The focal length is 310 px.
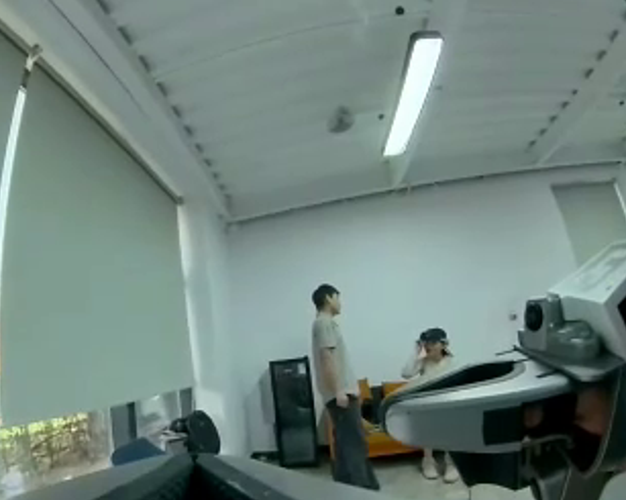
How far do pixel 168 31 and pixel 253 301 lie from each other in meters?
2.707

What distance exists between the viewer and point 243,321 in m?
3.371

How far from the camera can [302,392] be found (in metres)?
2.829

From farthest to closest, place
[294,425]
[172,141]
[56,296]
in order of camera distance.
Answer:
[294,425] → [172,141] → [56,296]

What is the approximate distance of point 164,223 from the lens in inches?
86.41

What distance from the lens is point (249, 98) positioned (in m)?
2.265

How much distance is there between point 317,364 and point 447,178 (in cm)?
280.2

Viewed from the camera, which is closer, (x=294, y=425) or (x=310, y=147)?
(x=294, y=425)

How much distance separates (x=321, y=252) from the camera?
367.8 centimetres

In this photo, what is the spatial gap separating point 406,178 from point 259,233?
1.833m

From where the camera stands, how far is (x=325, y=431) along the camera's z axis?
2936 mm

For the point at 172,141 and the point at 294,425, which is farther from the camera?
the point at 294,425

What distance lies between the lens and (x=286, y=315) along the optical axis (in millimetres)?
3420

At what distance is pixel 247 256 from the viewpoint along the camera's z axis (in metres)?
3.625

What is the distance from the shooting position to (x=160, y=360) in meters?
1.662

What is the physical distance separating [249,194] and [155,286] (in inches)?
80.03

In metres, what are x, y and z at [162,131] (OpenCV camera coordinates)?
(-1.002, -0.887, 1.984)

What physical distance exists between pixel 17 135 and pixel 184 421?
6.602 feet

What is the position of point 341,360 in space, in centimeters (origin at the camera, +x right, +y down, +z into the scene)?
(23.4, 78.2, 222.6)

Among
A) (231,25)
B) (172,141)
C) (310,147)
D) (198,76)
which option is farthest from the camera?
(310,147)

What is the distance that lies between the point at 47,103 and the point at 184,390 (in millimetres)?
2219

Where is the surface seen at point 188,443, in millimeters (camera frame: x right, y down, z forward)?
(-725, 1256, 1620)

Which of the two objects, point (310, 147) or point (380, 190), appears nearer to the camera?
point (310, 147)
